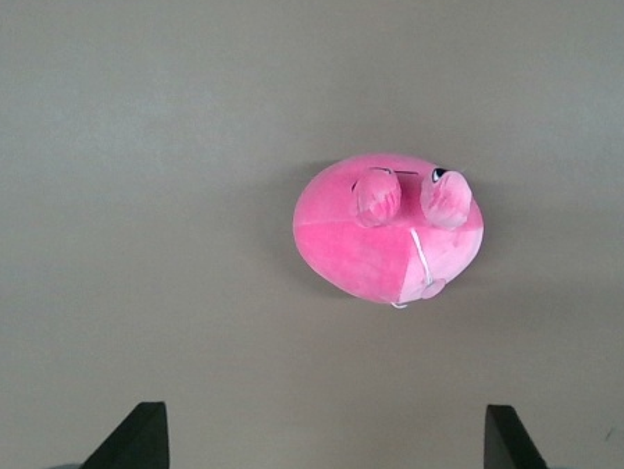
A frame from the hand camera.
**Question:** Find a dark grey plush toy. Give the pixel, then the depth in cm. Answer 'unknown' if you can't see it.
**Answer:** unknown

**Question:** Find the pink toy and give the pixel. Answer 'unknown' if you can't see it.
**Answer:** 388,231

